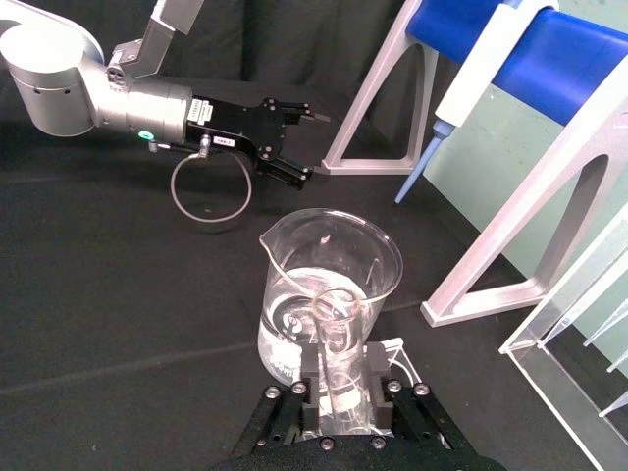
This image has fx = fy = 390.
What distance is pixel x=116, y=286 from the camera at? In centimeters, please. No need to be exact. 35
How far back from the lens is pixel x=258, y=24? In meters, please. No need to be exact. 0.73
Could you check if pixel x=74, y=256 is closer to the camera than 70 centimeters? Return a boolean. true
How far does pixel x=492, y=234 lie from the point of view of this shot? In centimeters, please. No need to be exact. 34
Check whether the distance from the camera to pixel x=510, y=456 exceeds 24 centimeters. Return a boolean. true
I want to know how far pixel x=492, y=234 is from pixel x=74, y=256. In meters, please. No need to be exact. 0.39
